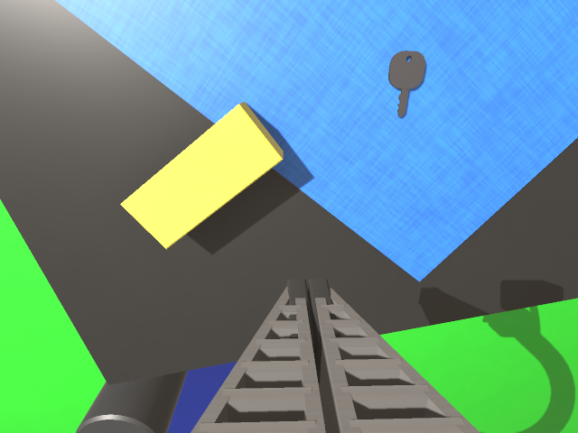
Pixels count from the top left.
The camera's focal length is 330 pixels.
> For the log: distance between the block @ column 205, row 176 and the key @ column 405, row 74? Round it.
The distance is about 16 centimetres.
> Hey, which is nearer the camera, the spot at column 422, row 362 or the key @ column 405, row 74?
The key @ column 405, row 74 is the nearer one.
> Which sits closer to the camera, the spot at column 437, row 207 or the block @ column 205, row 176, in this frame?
Looks like the block @ column 205, row 176.
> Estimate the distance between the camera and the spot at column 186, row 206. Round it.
Looks like 23 centimetres.
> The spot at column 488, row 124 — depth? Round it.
About 25 centimetres from the camera.
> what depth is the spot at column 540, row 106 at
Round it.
25 centimetres or so.
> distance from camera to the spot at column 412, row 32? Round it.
That's 23 centimetres.
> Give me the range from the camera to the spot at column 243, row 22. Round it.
About 22 centimetres.
